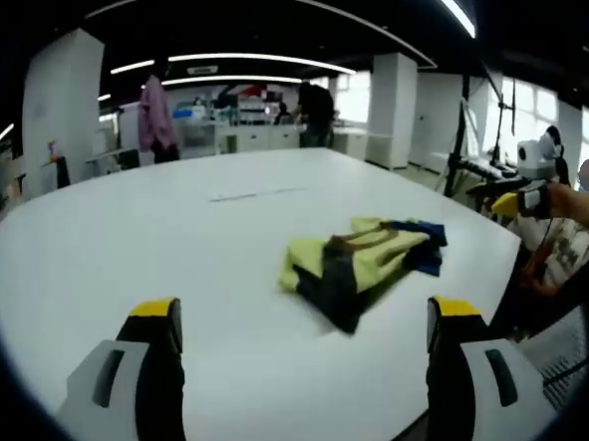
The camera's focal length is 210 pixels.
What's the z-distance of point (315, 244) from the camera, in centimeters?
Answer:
33.7
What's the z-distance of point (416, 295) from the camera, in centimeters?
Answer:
25.6
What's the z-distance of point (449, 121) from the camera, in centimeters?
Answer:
322.8
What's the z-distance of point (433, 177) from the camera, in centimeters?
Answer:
374.9
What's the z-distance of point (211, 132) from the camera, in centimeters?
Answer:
209.8
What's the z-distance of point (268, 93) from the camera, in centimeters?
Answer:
493.7
